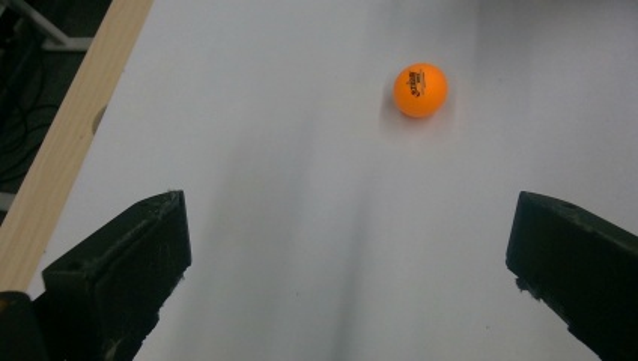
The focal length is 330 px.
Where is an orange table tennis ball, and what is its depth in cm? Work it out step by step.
Position in the image: (419, 92)
Endpoints: (393, 91), (446, 91)
Span in pixels = 446 - 393 = 53 px
True span ≈ 3.8 cm
Depth = focal length * true span / span in pixels = 330 * 3.8 / 53 = 23.7 cm
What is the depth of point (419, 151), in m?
0.261
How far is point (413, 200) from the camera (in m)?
0.248
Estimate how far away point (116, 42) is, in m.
0.417
